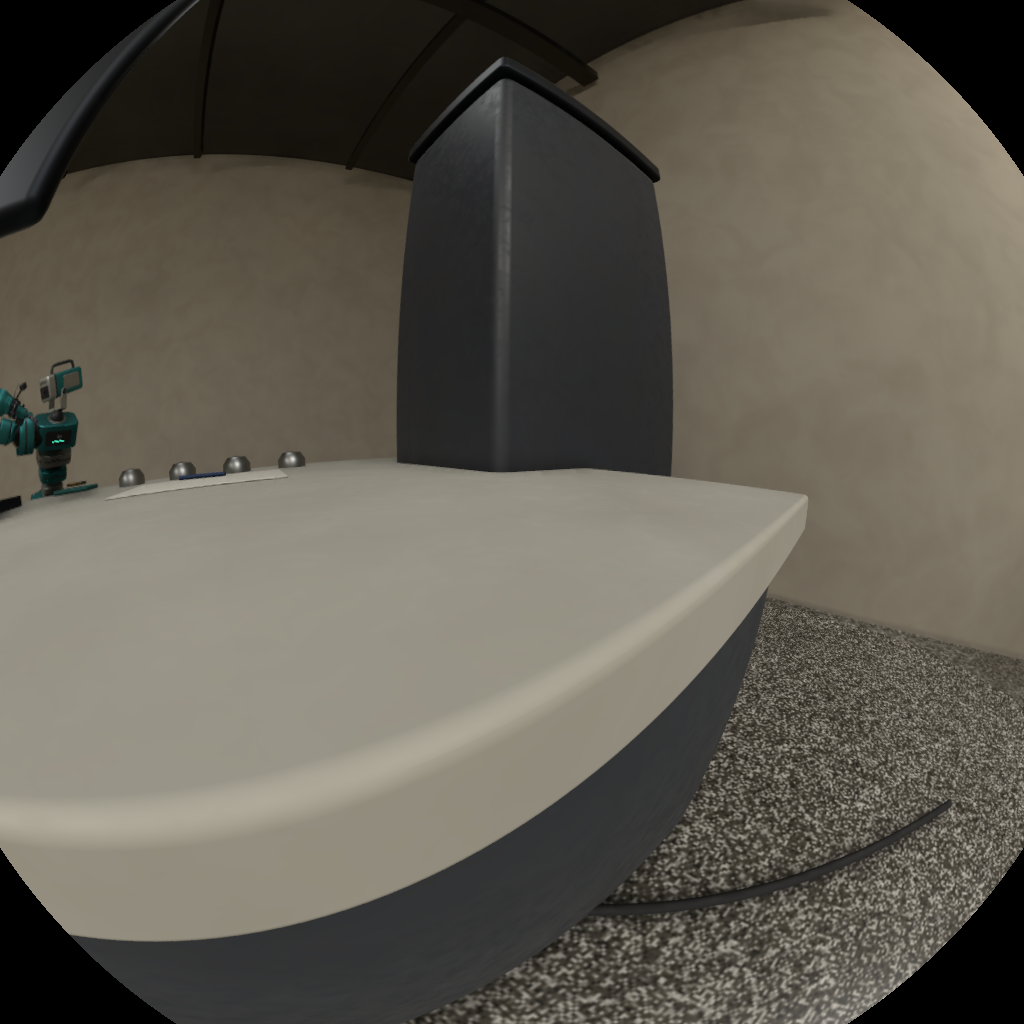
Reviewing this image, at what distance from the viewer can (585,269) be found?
0.714m

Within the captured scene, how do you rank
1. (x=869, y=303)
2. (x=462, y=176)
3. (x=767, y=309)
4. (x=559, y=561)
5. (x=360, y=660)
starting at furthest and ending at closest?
(x=767, y=309), (x=869, y=303), (x=462, y=176), (x=559, y=561), (x=360, y=660)

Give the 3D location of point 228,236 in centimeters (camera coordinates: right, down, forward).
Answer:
(-360.0, -349.9, 274.3)

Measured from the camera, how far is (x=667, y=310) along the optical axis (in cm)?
96.5

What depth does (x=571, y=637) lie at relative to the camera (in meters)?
0.103

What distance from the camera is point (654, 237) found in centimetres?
89.1

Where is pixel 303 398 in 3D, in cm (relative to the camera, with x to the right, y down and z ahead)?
(-261.6, -142.4, 397.5)

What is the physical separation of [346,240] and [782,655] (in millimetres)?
6153

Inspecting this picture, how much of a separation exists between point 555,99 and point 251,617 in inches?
50.24

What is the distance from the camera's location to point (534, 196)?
589mm

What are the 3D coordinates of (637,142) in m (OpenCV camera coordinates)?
(1.025, -3.018, 1.799)

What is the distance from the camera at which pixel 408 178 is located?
398.1cm

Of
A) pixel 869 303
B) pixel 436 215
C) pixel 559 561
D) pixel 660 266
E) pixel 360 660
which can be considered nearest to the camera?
pixel 360 660

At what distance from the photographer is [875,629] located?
3.986 feet

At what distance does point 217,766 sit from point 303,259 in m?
5.519

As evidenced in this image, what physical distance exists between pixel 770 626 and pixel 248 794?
6.682 feet

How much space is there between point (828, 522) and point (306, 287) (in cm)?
571.6

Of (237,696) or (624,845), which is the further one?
(624,845)

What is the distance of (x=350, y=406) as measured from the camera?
173.14 inches

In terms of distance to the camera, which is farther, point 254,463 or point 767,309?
point 254,463

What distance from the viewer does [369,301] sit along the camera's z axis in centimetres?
423.9

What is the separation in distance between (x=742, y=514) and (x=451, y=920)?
39.9 centimetres

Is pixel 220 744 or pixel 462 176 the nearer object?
pixel 220 744
